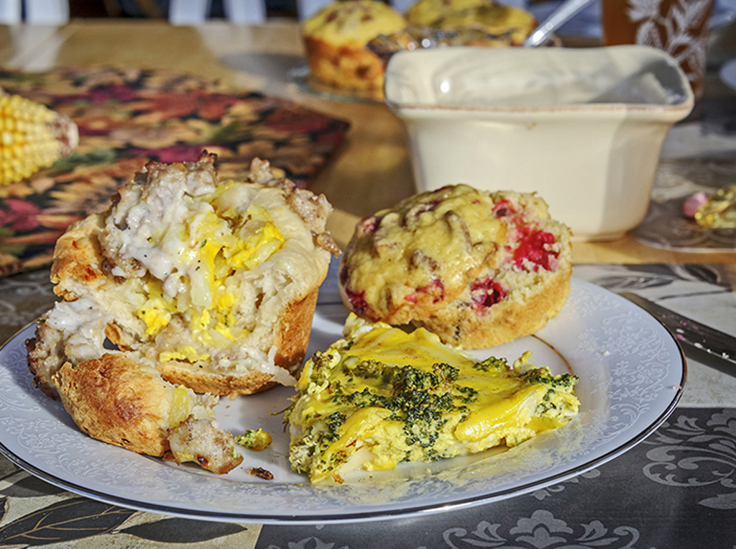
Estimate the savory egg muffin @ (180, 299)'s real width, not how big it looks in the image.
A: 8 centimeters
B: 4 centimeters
A: 8 centimeters
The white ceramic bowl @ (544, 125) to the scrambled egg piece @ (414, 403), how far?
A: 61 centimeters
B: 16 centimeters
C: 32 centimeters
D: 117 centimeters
B: 16 centimeters
